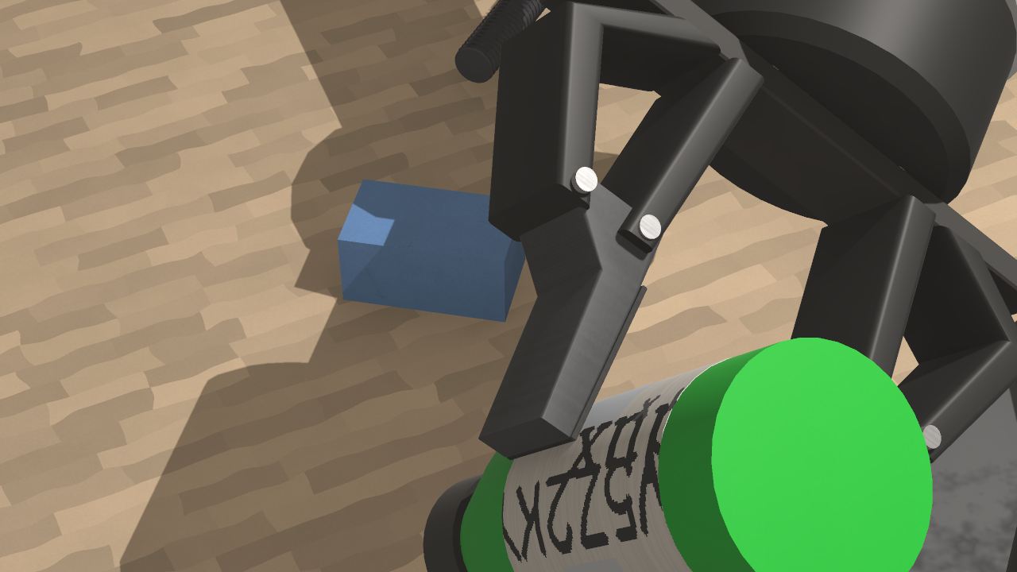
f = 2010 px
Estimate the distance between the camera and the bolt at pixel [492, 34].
From where the picture was taken, the bolt at pixel [492, 34] is about 744 mm away.
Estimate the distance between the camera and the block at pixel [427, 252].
From where the picture was taken, the block at pixel [427, 252] is about 647 mm away.
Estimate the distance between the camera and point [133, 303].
From where the picture was taken, point [133, 303] is about 670 mm away.
